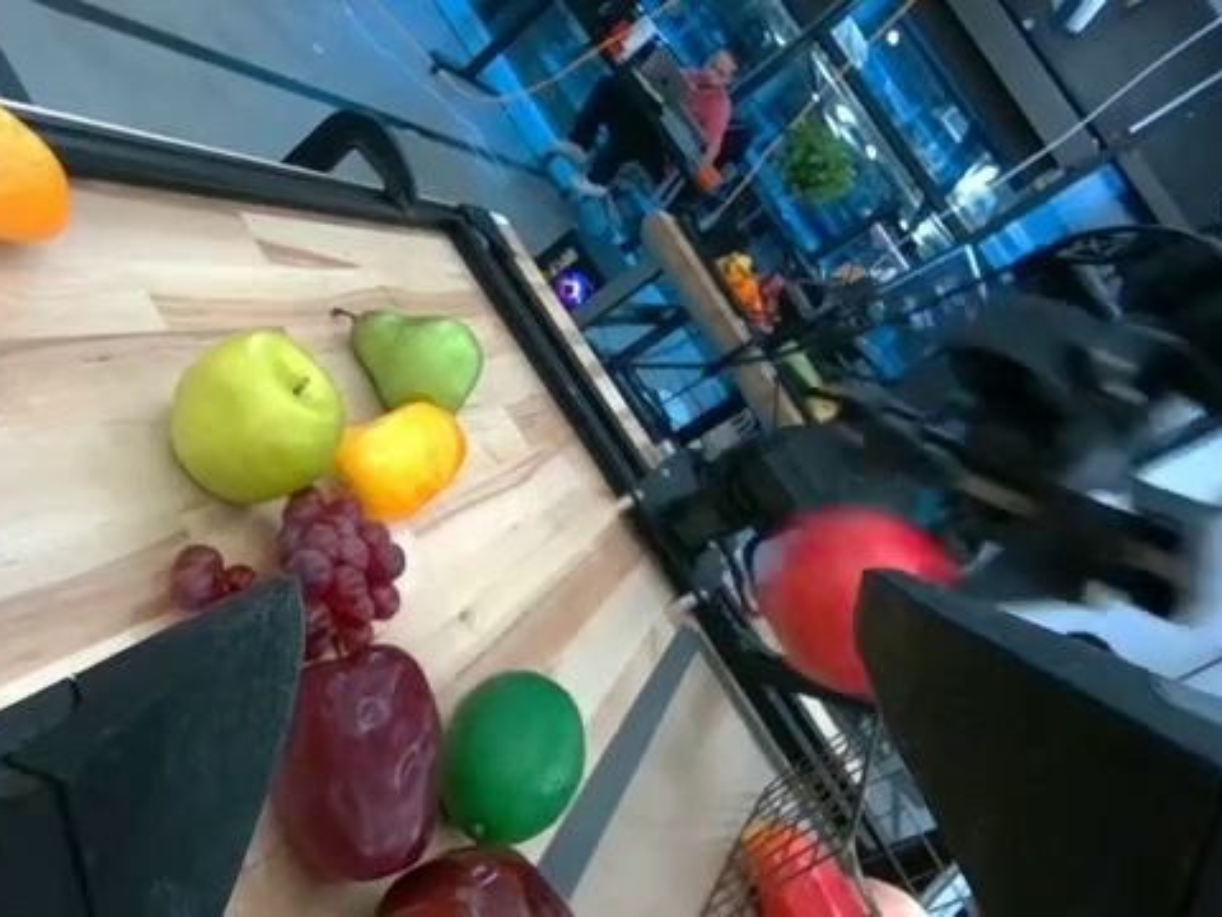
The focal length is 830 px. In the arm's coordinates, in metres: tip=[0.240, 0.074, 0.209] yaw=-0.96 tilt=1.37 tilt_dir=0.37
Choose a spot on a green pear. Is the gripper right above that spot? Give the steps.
Green pear: at (421, 362)
Spot straight below the gripper: left of the image
Gap right in the image ~ 0.099 m
Gap up in the image ~ 0.372 m
Image right, in the arm's axes = (cos(yaw), sin(yaw)) = (cos(-0.96), sin(-0.96)) = (0.574, -0.819)
Image up, in the arm's axes = (-sin(yaw), cos(yaw)) = (0.819, 0.574)
Move = gap right * image right + gap up * image up = 0.099 * (0.574, -0.819) + 0.372 * (0.819, 0.574) = (0.361, 0.132) m
New position = tip + move = (0.240, 0.074) + (0.361, 0.132) = (0.601, 0.206) m
Length of the move = sqrt(0.361**2 + 0.132**2) = 0.384 m
Lined up (within 0.02 m)? 0.384 >= 0.02, so no
